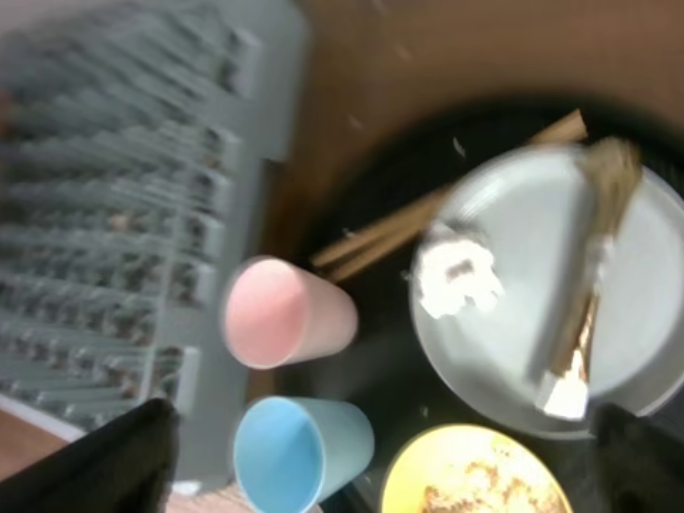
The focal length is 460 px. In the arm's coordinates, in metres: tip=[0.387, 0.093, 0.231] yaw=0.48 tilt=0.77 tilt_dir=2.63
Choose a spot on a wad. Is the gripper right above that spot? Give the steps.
Wad: pixel (455, 278)
Spot straight below the gripper: (548, 374)
Gap right in the picture ≈ -0.066 m
Gap up in the picture ≈ 0.067 m
Picture right, in the arm's axes = (cos(yaw), sin(yaw)) = (cos(0.48), sin(0.48)) = (0.887, 0.462)
Picture up, in the arm's axes = (-sin(yaw), cos(yaw)) = (-0.462, 0.887)
Move = gap right × picture right + gap up × picture up = -0.066 × (0.887, 0.462) + 0.067 × (-0.462, 0.887) = (-0.089, 0.029) m
Goal = tip + move = (0.387, 0.093) + (-0.089, 0.029) = (0.298, 0.122) m
Distance to move = √((-0.089)² + 0.029²) = 0.094 m
Lined up (within 0.02 m)? 0.094 ≥ 0.02, so no
